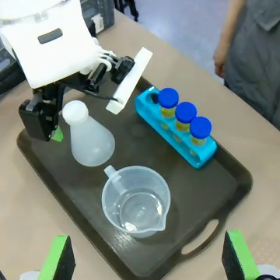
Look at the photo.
[request] The spot at pixel (48, 68): more than 10 cm from the lens or not? Write 1 for yes and 0 for no.
[reply] 1
[request] The translucent white conical flask at (90, 134): more than 30 cm from the lens or not? Write 1 for yes and 0 for no.
[reply] 1
[request] The black handled tray at (206, 193): more than 30 cm from the lens or not? Write 1 for yes and 0 for no.
[reply] 1
[request] The spot at pixel (208, 197): more than 30 cm from the lens or not? Write 1 for yes and 0 for no.
[reply] 1
[request] The spot at pixel (83, 141): more than 23 cm from the lens or not? Write 1 for yes and 0 for no.
[reply] 1
[request] The blue tube rack at (169, 132): more than 100 cm from the lens or not? Write 1 for yes and 0 for no.
[reply] 0
[request] how far away is the spot at pixel (107, 57) from the translucent white conical flask at (90, 134)
Use centimeters. Number only.
[reply] 20.0
[request] Assess if the spot at pixel (164, 32) is at a larger distance from the camera than the spot at pixel (107, 57). Write 1 for yes and 0 for no.
[reply] 1
